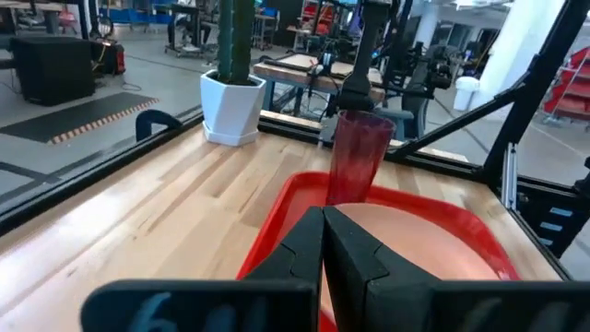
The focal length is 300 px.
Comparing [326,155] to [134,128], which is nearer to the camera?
[326,155]

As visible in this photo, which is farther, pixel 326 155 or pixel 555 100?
pixel 555 100

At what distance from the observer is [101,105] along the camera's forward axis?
3.05 metres

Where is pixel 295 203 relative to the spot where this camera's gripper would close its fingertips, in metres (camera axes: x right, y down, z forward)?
(-0.013, 0.040, 0.399)

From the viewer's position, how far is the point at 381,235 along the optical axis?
0.45m

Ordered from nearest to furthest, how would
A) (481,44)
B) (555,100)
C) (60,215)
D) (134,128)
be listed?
(60,215) → (134,128) → (481,44) → (555,100)

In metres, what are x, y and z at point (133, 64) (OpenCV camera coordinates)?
(-2.545, -1.626, 4.595)

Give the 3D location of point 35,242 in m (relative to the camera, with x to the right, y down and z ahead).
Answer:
(-0.306, 0.086, 0.345)

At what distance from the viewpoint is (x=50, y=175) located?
185.9cm

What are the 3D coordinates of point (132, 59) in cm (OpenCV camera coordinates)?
(-265.2, -175.8, 475.9)

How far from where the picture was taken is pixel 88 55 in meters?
3.15

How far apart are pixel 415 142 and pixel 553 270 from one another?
0.38m

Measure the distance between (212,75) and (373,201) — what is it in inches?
17.59

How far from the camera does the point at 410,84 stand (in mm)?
1892

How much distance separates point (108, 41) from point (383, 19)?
4.30 metres

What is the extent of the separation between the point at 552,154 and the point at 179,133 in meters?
4.39

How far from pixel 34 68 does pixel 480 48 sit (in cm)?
549.5

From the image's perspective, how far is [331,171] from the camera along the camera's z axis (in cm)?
50.5

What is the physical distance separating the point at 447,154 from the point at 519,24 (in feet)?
14.77

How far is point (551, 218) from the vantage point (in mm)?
721

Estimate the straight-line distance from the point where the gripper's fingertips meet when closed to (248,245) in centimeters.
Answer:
31.4

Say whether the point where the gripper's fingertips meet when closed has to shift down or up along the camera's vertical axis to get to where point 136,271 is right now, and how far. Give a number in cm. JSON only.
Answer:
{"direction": "down", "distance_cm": 9.7}

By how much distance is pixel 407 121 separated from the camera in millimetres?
2038

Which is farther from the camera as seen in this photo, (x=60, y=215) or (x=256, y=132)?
(x=256, y=132)

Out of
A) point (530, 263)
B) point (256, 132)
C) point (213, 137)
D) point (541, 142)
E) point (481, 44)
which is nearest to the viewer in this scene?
point (530, 263)

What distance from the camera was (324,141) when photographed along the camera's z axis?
75.9 cm

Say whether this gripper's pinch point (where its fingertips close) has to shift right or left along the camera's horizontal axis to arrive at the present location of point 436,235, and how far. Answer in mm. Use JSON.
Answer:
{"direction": "right", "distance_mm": 197}
